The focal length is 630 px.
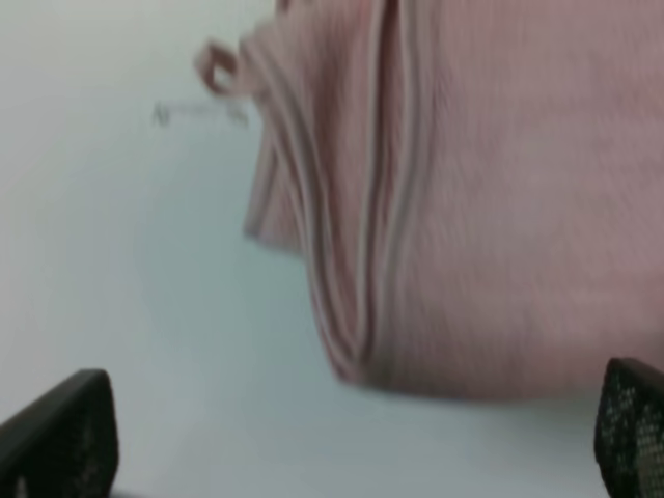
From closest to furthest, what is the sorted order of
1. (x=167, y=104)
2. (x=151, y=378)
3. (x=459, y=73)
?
1. (x=459, y=73)
2. (x=167, y=104)
3. (x=151, y=378)

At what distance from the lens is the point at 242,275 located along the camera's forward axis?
0.282 meters

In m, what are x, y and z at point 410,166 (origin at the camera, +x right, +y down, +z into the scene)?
(0.026, -0.029, 0.218)

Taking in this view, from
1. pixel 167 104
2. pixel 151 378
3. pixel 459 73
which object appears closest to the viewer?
pixel 459 73

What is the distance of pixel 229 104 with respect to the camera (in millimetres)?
254

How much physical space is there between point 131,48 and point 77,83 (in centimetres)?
2.8

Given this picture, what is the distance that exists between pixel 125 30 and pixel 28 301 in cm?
13.7

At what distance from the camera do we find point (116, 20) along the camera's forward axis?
9.78 inches

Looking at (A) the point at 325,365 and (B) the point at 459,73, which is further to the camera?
(A) the point at 325,365

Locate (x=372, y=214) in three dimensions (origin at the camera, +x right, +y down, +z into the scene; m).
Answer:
(0.014, -0.013, 0.226)

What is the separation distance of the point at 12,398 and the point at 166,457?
82mm

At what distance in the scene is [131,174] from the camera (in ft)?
0.891

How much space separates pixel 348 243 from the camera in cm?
23.3

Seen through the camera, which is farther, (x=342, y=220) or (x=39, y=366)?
(x=39, y=366)

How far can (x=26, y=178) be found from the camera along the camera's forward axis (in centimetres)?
27.9

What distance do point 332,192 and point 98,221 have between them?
0.117m

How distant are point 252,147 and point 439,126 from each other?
3.20 inches

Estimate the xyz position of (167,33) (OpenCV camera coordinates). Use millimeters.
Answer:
(-65, -84, 248)

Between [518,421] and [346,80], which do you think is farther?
[518,421]

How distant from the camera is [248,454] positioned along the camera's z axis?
1.033 feet

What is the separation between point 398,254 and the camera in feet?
0.737

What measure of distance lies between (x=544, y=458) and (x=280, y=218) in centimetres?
16.5

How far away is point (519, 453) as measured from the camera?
294 millimetres
